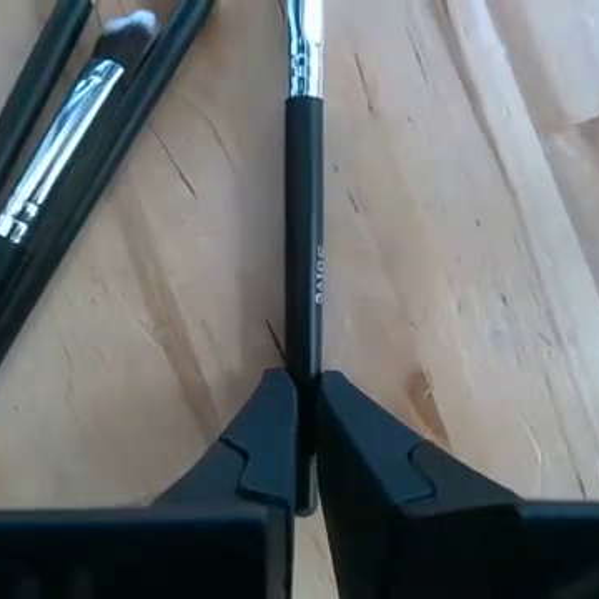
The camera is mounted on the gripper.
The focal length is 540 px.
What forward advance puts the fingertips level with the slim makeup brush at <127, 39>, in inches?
Still 0.6 inches.

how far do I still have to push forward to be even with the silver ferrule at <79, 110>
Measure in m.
0.008 metres in the pointing direction.

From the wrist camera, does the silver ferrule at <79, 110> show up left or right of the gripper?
The answer is left.

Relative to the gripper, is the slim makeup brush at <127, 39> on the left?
Yes

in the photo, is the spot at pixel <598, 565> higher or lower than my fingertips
The spot at pixel <598, 565> is lower in the photo.

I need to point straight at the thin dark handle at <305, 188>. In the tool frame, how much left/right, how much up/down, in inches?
The alignment correction needed for the thin dark handle at <305, 188> in gripper coordinates is 0.1 inches to the left and 1.6 inches up.

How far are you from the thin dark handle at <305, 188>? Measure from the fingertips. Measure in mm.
40 millimetres in a straight line.

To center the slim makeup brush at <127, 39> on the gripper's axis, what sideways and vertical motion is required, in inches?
It's 1.4 inches to the left and 2.6 inches up in the gripper's frame.

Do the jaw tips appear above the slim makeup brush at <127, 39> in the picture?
No.

